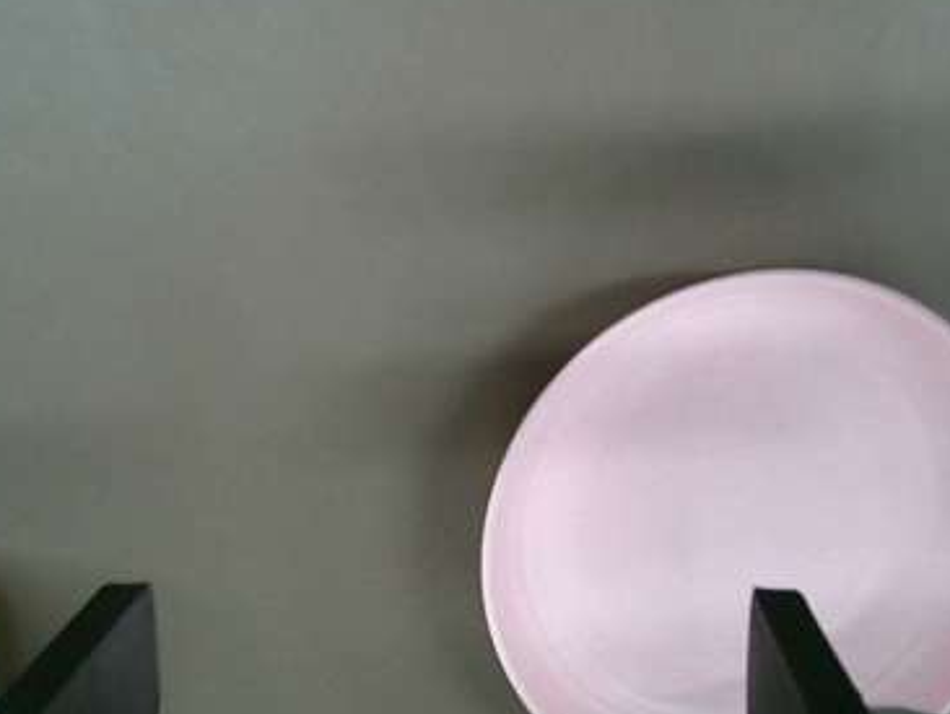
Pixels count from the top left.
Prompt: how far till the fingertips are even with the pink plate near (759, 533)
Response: 20.2 cm.

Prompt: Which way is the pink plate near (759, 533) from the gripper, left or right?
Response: Right.

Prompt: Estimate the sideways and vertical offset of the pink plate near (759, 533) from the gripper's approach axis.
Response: Right by 10.0 cm, then down by 5.3 cm.

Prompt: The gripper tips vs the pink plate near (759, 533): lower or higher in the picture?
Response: Lower.

